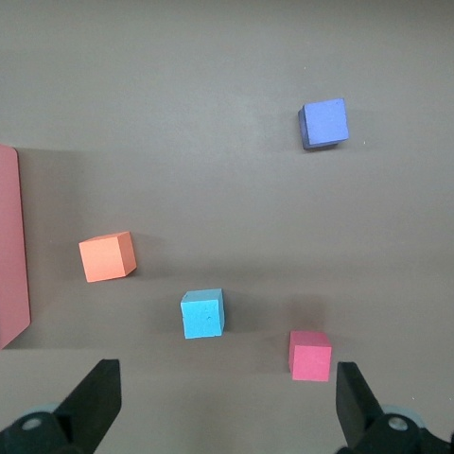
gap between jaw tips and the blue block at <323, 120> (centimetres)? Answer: 44.5
